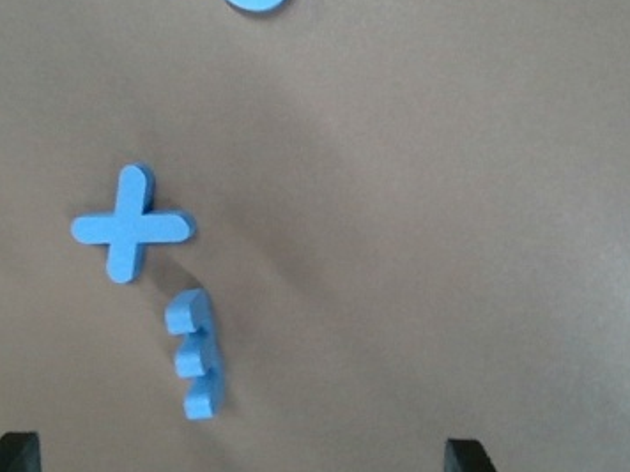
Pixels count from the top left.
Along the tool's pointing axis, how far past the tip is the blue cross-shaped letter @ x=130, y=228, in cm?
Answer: Estimated 5.6 cm.
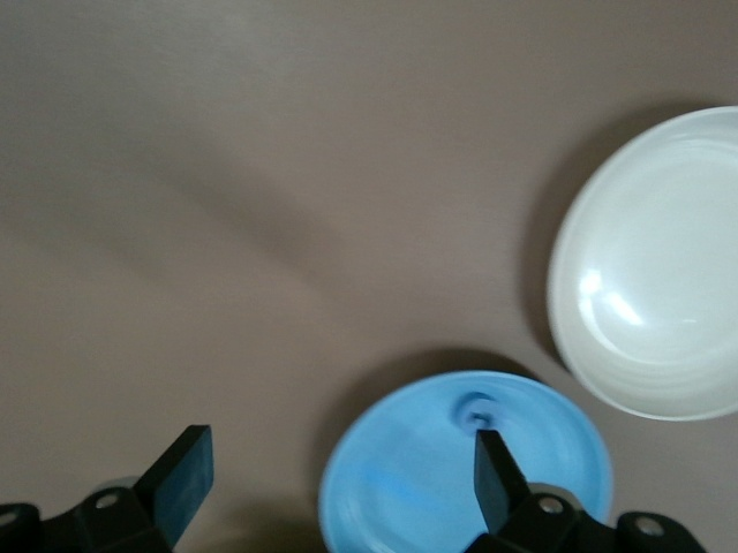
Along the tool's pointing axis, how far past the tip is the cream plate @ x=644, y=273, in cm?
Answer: Estimated 13.7 cm.
